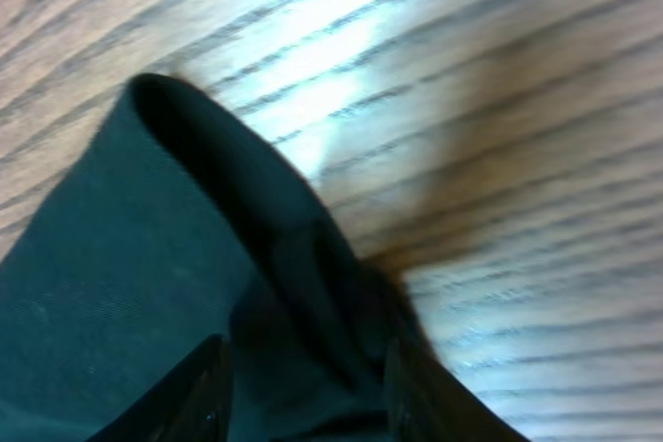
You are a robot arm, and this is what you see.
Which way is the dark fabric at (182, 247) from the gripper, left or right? Hmm, left.
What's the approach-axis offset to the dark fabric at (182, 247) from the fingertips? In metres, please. 0.033 metres forward.
